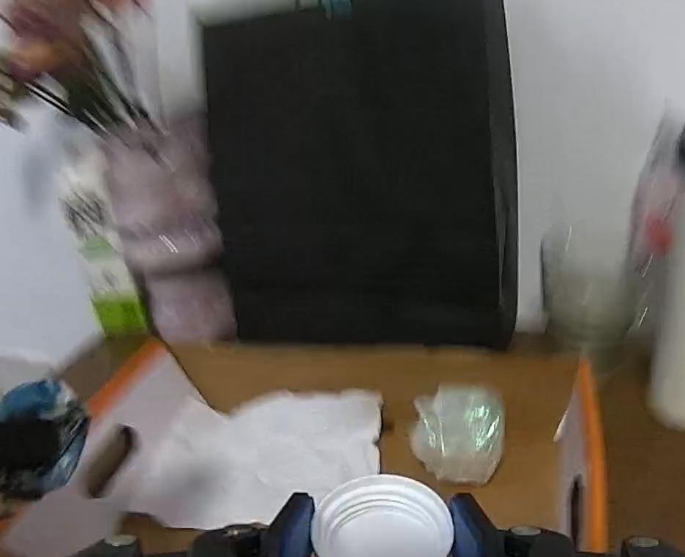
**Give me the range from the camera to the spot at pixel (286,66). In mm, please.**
401 millimeters, roughly.

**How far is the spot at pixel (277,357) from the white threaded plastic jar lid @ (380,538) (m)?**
I'd say 0.300 meters.

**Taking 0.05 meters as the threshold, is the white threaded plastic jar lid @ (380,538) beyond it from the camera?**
yes

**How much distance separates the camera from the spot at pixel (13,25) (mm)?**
341 millimeters or so.

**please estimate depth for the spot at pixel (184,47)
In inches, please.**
Depth: 20.6 inches.

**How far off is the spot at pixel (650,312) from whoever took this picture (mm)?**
Estimated at 400 millimeters.

